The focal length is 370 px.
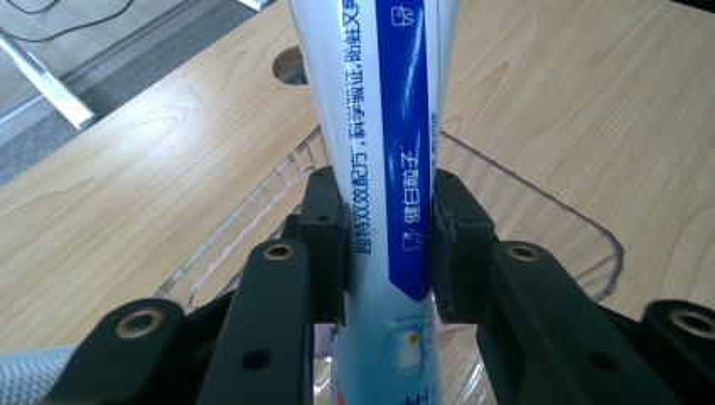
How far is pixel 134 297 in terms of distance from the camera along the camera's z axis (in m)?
0.206

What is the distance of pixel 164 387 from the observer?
0.053 meters

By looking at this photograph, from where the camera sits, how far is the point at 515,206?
0.222m

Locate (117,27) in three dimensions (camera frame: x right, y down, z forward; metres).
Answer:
(-0.916, -0.667, 1.389)

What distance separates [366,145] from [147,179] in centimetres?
21.7

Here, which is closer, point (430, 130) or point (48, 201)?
point (430, 130)

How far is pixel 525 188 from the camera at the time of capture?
22.8cm

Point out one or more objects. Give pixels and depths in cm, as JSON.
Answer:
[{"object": "blue-and-white toothpaste tube", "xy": [383, 127], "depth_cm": 8.5}]

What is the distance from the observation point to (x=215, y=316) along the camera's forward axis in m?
0.071

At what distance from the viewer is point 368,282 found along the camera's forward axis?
0.088m

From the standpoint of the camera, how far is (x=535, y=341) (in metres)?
0.056

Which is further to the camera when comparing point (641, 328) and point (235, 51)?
point (235, 51)

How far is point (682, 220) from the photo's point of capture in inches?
8.35

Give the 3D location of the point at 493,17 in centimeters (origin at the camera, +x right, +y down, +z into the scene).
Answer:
(12.0, -16.1, 31.6)

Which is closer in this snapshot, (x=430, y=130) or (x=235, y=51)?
(x=430, y=130)

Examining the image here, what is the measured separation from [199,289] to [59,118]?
4.304 feet

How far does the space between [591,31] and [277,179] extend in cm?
28.5

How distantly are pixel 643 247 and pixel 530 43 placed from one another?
183 millimetres
